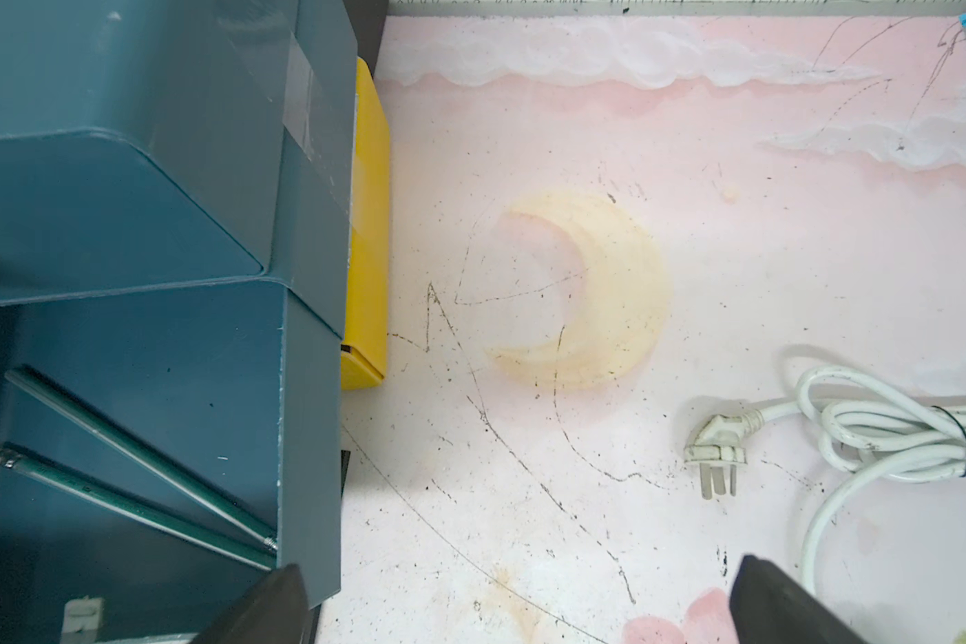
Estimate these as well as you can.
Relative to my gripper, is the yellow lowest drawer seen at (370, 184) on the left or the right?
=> left
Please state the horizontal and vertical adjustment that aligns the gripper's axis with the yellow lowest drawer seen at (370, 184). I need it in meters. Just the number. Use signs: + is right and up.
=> (-0.100, 0.027)
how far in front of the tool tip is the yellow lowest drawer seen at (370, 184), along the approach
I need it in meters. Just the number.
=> 0.259
